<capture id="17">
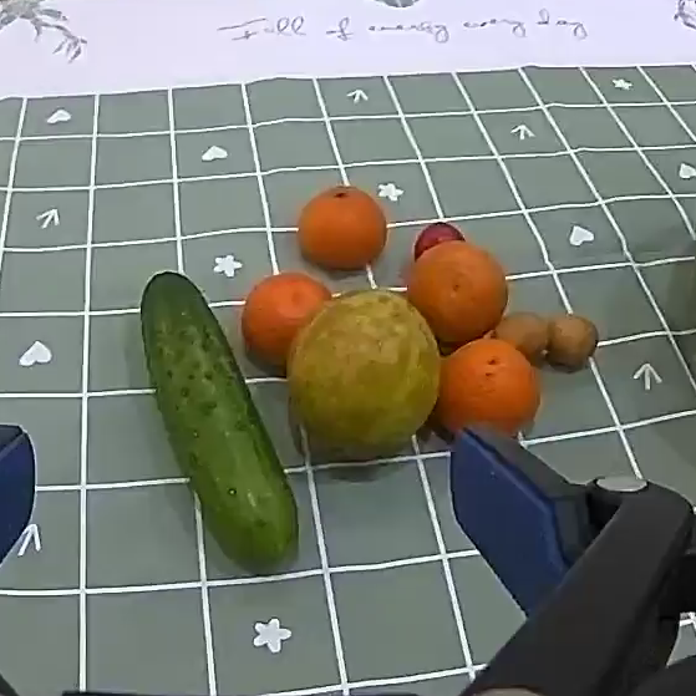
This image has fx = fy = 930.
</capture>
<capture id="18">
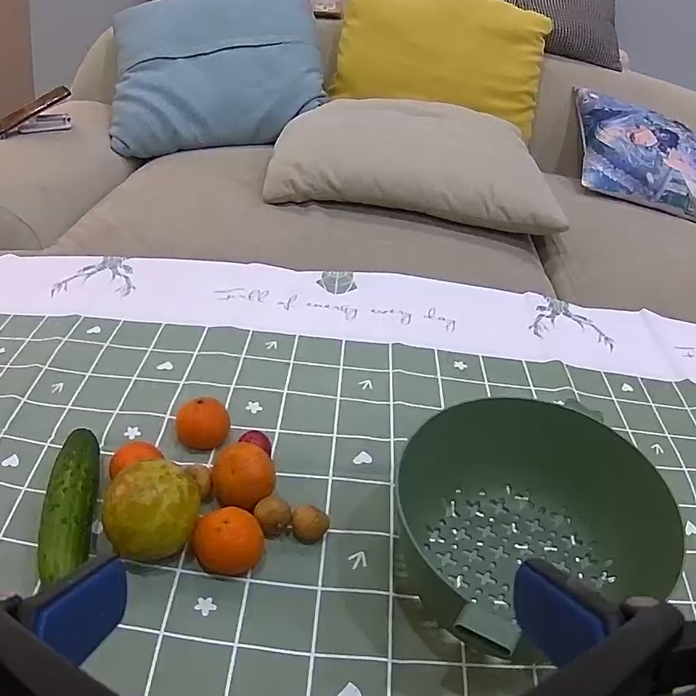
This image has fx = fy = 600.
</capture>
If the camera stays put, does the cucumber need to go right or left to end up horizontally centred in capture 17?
right
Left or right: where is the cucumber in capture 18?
left
